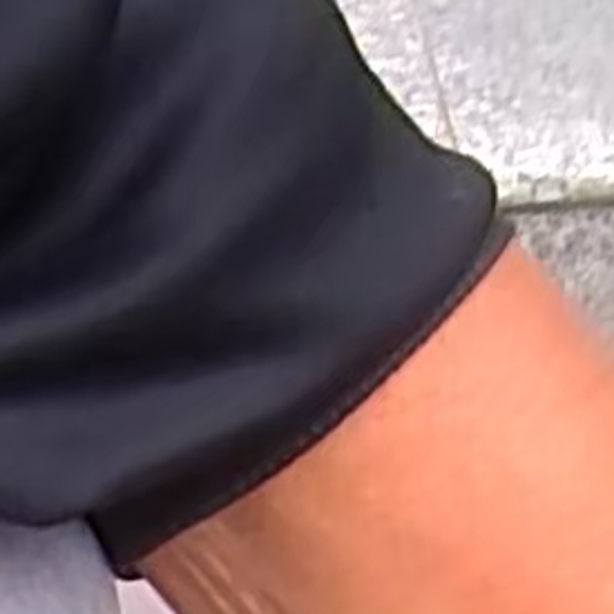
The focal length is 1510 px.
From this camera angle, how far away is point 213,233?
6.95 inches

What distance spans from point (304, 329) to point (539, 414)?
3.5 cm

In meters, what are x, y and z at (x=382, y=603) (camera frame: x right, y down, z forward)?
(0.010, 0.040, 0.201)

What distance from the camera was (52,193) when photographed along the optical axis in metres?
0.172

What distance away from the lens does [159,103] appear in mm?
174

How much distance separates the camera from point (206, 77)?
0.176 m

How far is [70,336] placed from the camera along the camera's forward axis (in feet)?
0.560

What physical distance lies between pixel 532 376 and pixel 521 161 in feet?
1.769

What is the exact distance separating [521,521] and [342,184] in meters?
0.049

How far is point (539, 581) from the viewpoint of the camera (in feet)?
0.640

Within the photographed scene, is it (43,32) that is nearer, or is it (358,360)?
(43,32)

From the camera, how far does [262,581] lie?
20.9 centimetres

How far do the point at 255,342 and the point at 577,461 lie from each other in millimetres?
47

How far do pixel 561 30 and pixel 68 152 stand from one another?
2.472 feet

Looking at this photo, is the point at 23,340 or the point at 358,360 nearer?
the point at 23,340

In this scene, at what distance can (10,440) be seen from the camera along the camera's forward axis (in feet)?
0.555

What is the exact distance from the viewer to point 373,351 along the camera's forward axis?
0.625 ft

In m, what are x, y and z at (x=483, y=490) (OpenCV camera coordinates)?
(0.023, 0.024, 0.195)

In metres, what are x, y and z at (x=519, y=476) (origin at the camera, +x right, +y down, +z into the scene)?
(0.027, 0.022, 0.196)

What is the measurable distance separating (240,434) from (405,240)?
3.4cm
